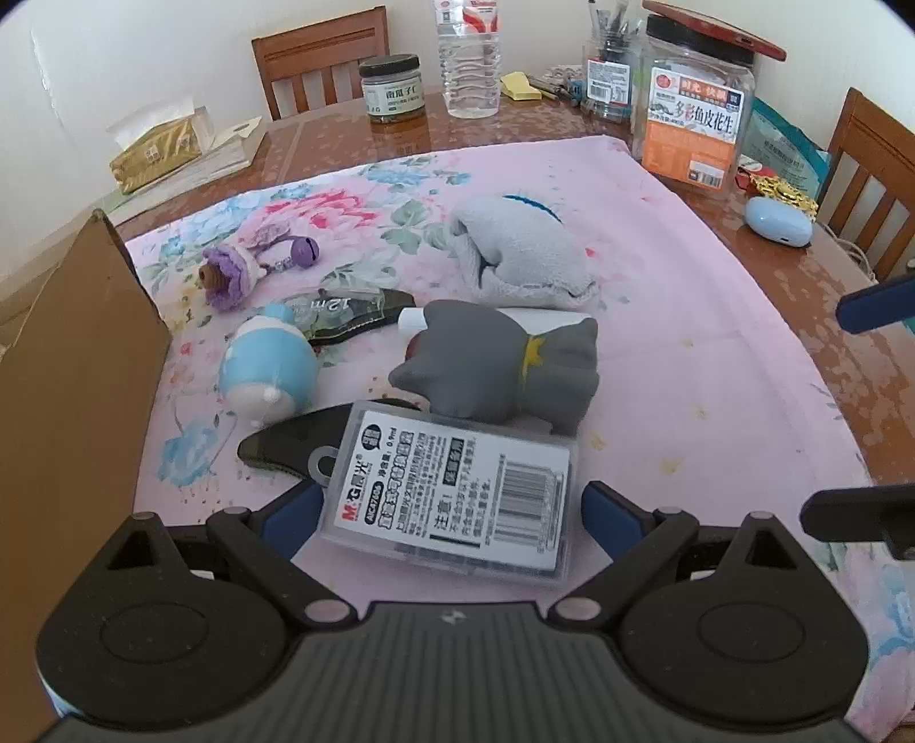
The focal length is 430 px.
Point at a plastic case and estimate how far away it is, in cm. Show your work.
Location: (503, 483)
Opposite edges: (333, 472), (570, 515)
Span in the image = sqrt((570 - 333)**2 + (515 - 472)**2) = 241 px
True span ~ 8.5 cm
Distance = focal length * true span / span in the image = 430 * 8.5 / 241 = 15.2 cm
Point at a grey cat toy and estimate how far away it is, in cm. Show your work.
Location: (474, 364)
Opposite edges: (408, 351), (598, 379)
Span in the image = sqrt((598 - 408)**2 + (379 - 351)**2) = 192 px
True span ~ 7.1 cm
Distance = focal length * true span / span in the image = 430 * 7.1 / 192 = 15.9 cm
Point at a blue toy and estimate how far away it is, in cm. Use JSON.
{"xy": [268, 370], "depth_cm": 16.1}
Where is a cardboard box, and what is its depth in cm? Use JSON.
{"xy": [87, 339], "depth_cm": 14.8}
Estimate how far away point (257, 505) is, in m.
0.165
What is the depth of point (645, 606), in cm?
5.5
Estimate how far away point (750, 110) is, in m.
0.212
